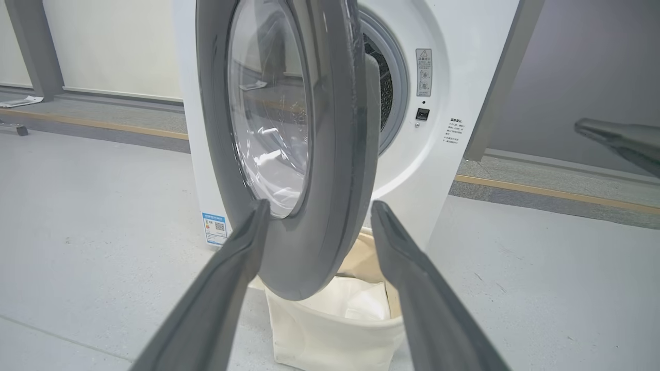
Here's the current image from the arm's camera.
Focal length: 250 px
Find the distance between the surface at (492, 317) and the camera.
63.9 centimeters

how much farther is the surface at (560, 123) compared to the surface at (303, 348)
89.3 centimeters

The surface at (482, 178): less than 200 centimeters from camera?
yep

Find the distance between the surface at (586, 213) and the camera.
112.6 centimeters

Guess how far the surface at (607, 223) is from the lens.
111.7 centimeters

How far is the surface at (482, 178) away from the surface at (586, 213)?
51.2 centimeters

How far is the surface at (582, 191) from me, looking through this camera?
113.9 centimeters

